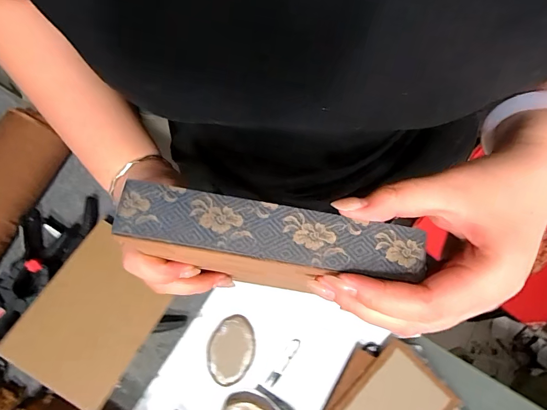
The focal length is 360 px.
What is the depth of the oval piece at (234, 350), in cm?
70.3
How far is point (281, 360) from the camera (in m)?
0.690
